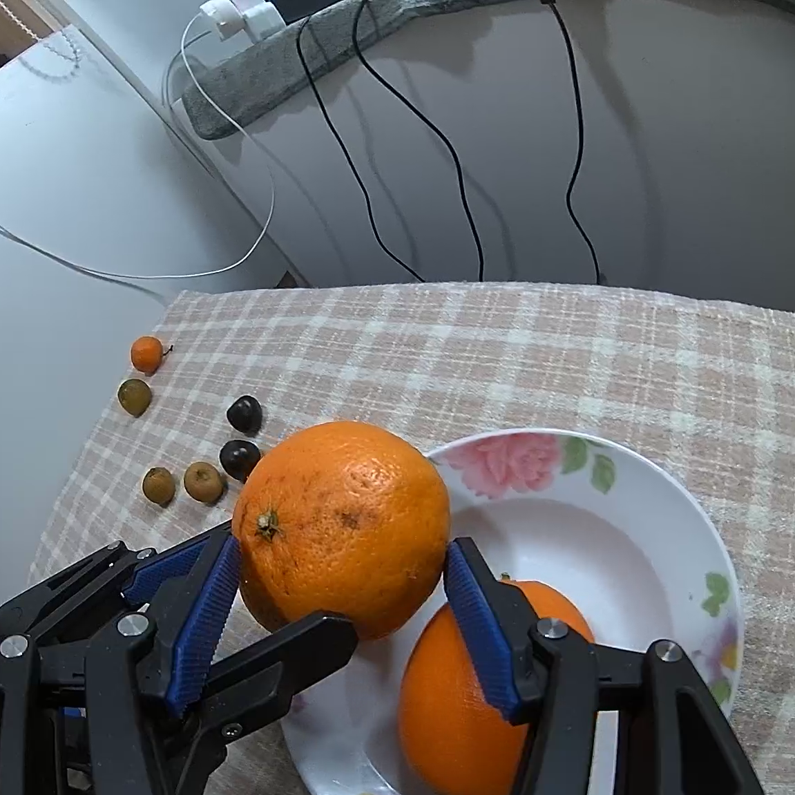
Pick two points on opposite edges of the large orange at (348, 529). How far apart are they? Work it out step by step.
Physical span ~ 6.5 cm
Edge pixels: (232, 518), (449, 539)
Span in pixels = sqrt((449 - 232)**2 + (539 - 518)**2) = 218 px
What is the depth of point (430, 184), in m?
0.39
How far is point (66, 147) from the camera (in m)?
0.32
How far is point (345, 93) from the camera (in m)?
0.31
